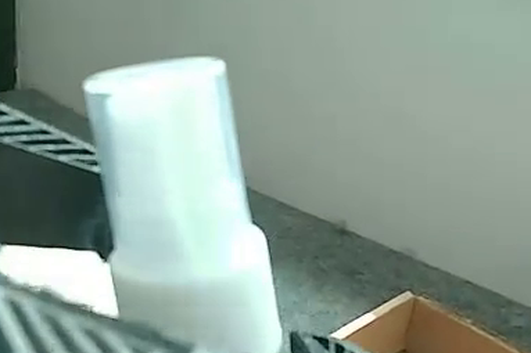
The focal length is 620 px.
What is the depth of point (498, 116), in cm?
44.0
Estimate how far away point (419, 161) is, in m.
0.485
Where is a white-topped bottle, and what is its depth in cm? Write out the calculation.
Position in the image: (190, 263)
Edge pixels: (112, 226), (246, 204)
Size in the image = √((246 − 112)² + (226 − 204)²) = 136 px
True size ≈ 1.9 cm
Distance from the camera = focal length × true size ÷ size in the image = 620 × 1.9 ÷ 136 = 8.7 cm
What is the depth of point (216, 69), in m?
0.082
